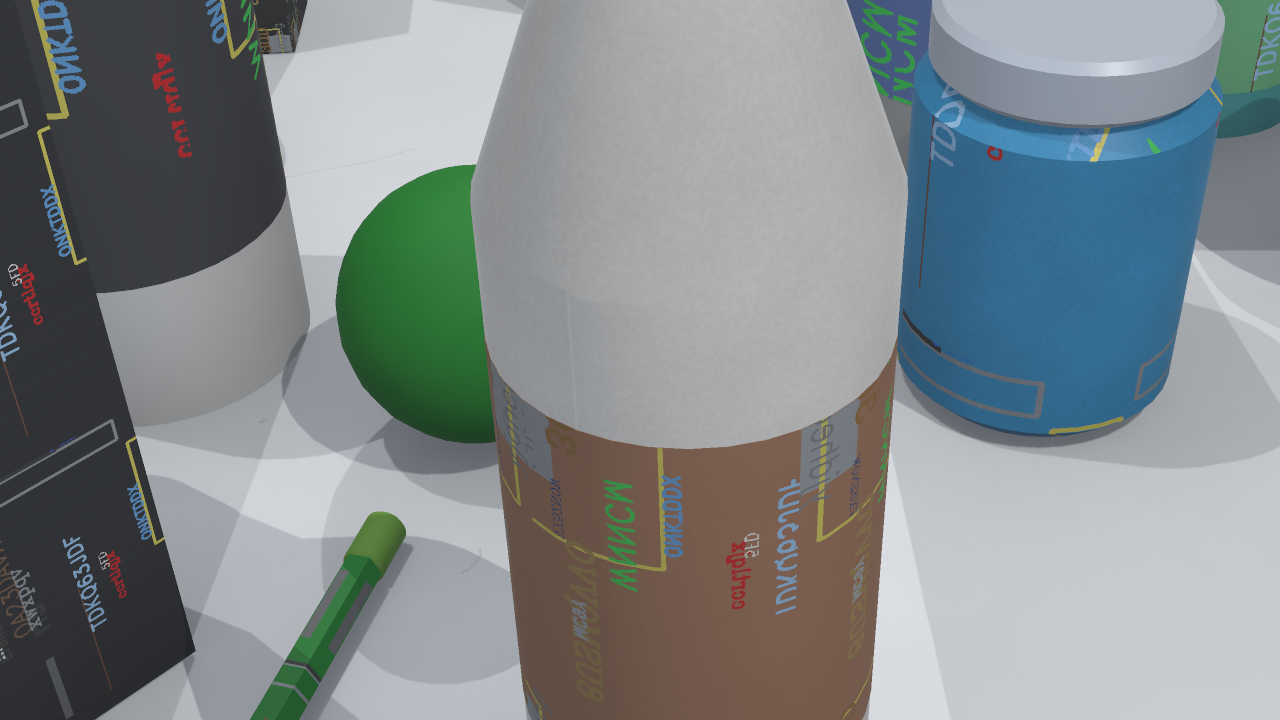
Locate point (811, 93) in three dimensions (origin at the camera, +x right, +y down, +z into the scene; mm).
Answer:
(21, -32, 205)

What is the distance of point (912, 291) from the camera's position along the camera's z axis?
394 millimetres

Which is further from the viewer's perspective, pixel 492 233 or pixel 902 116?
pixel 902 116

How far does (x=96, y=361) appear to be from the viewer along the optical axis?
0.990 ft

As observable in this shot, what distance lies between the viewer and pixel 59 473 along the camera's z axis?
30.6cm

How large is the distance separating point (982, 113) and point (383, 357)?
139 mm

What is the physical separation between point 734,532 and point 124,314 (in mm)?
211

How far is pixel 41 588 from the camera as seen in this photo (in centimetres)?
31.3

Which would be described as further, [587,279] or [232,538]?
[232,538]

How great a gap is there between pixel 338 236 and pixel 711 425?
27.8 centimetres

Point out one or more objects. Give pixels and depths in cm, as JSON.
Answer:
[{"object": "jar", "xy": [1055, 205], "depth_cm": 35.3}]

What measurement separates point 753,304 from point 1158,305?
0.196m

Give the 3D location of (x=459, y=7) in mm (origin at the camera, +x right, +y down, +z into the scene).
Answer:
(-63, -124, 592)

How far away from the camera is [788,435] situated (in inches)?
8.82

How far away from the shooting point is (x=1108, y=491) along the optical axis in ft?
1.255

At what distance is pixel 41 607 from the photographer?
0.315 meters

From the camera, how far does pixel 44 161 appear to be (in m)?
0.277

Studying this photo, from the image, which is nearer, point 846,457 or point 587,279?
point 587,279
